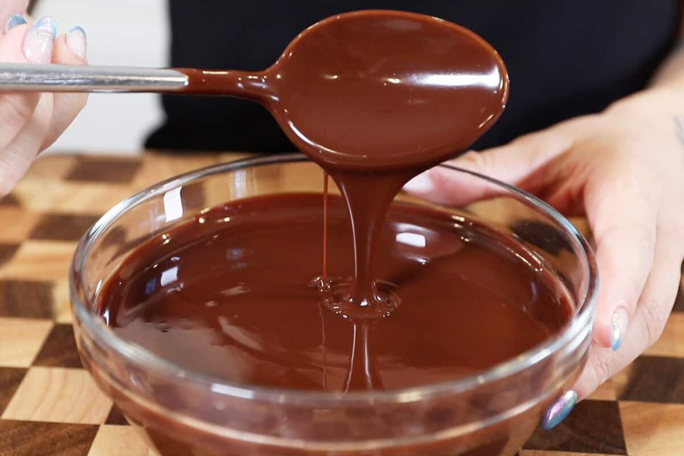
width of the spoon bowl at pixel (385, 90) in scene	0.047 metres
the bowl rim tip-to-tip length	0.135 metres
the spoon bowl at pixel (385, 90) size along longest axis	0.072 metres
